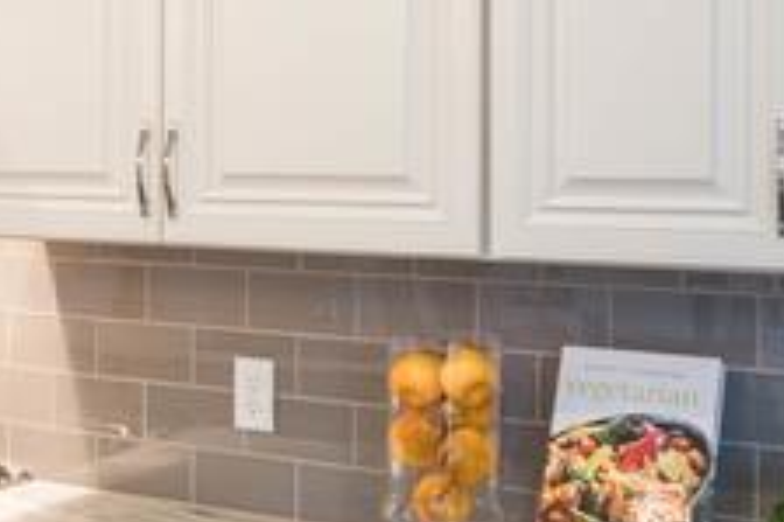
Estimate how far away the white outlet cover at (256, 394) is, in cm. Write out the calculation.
Edges: (254, 356), (254, 433)
Physical size ≈ 13.1 cm
Size in pixels = 433 - 356 = 77 px
Focal length ≈ 1330 px
Distance = focal length · physical size / size in pixels = 1330 · 13.1 / 77 = 226.3 cm
